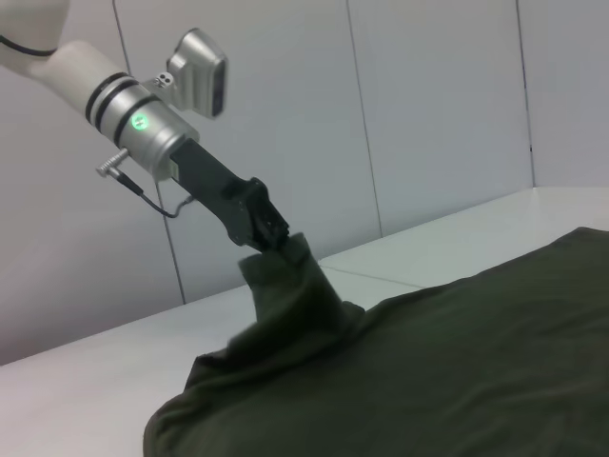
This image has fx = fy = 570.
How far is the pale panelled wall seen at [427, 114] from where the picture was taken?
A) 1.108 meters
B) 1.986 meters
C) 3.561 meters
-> A
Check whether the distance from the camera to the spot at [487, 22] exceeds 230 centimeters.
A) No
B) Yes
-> A
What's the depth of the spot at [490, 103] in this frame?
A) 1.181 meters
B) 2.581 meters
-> A
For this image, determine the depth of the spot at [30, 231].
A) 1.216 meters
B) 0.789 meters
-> B
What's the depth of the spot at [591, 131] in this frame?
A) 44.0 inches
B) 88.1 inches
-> A
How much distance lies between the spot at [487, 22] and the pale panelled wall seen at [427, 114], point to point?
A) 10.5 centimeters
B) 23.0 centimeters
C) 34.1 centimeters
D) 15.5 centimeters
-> B
